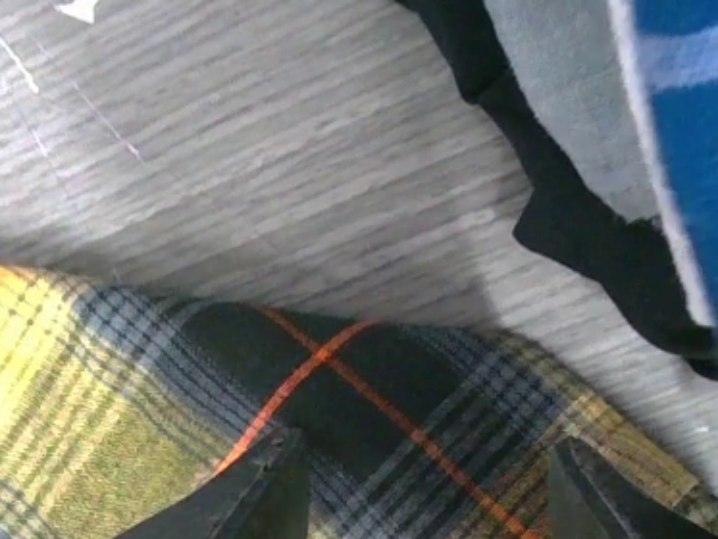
1. Need depth of point <112, 303> from the camera. Measure in mm.
164
2. the depth at point <162, 118>? Measure in mm.
159
3. how far between point <366, 493> and point <2, 4>
Measure in mm.
108
4. How far is point <484, 439> from where the picture was taken? Measure in mm.
154
5. From where this photo was taken, how far away is point <366, 493>? Measure in mm.
153
